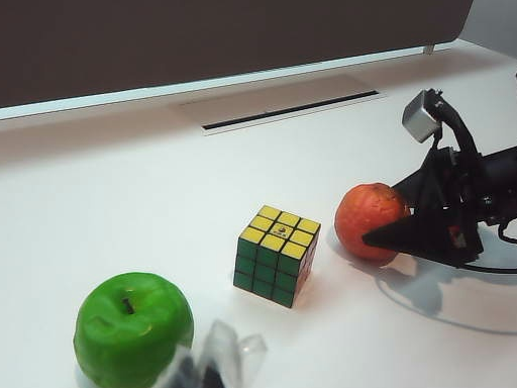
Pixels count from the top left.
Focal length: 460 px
Query: is the cube at (277, 244) to the right of the robot's gripper? Return a boolean.
Result: True
Query: Hey, the place where the cube at (277, 244) is: how would the fruit at (133, 319) have to move to get there, in the camera's left/right, up/down and forward/back? A rough figure will do.
Result: Right 10 cm, up 4 cm, forward 9 cm
